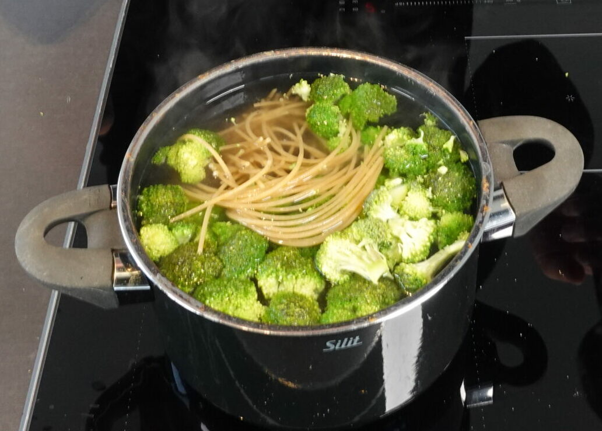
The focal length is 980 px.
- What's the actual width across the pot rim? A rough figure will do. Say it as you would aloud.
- Twenty centimetres
